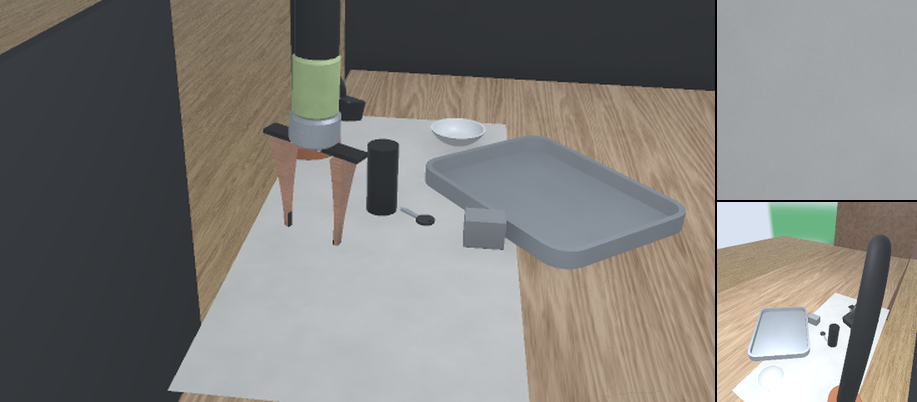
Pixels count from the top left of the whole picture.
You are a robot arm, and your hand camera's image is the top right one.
**How far off is the spot at (837, 17) from the spot at (804, 76), in cm? Leave out the unit.**
1.9

**How far off is the spot at (811, 192) from the spot at (891, 91), in cm? Leave out the unit.**
4.0

**How far off is the spot at (841, 156) from the spot at (726, 164), in cm? Leave out the unit.**
3.6

**i need the depth for the spot at (804, 76)
(in cm) Leave out the unit.**
12.5

**Does the spot at (841, 156) lie beyond 20cm of the camera? (Y/N)**
N

**depth of the spot at (811, 192)
(in cm) Leave out the unit.**
13.1

**How far does the spot at (837, 17) lie from the point of view of this shot, in cm? Leave out the unit.**
12.0

**depth of the spot at (891, 91)
(in cm) Leave out the unit.**
12.0

